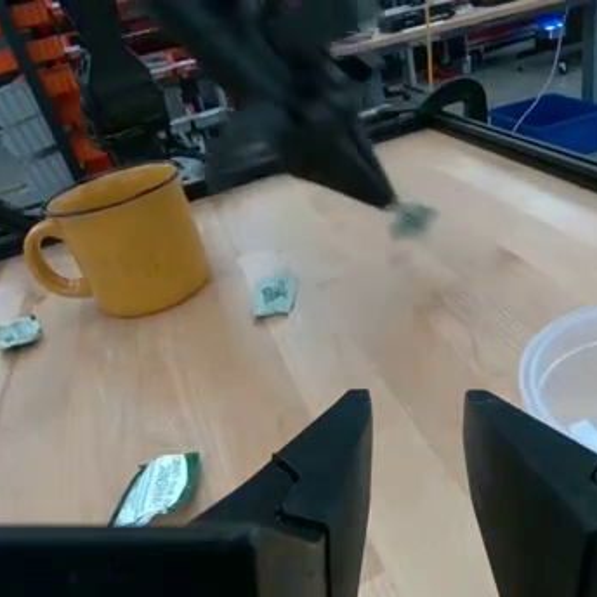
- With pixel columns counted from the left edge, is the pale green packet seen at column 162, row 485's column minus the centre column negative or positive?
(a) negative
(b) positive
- a
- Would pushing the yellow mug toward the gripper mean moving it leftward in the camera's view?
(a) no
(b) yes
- a
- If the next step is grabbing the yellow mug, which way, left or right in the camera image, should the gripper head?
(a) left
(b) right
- a
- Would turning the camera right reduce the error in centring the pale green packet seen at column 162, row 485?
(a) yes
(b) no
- b
